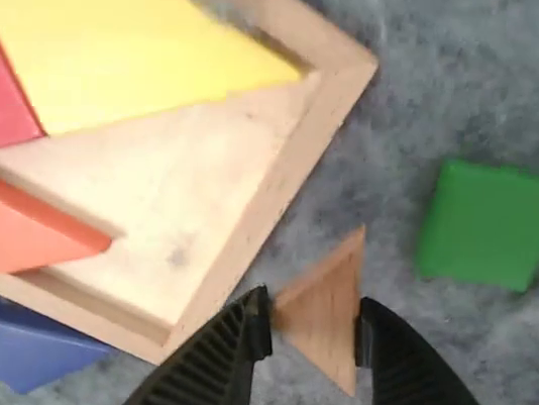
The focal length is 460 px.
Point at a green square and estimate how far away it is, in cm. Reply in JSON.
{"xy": [492, 219], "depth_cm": 13.2}
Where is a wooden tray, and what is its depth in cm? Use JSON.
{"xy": [189, 230], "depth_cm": 14.7}
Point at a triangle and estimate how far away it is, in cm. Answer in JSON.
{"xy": [97, 59], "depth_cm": 11.7}
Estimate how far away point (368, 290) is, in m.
0.156
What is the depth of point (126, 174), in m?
0.139
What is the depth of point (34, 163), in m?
0.138
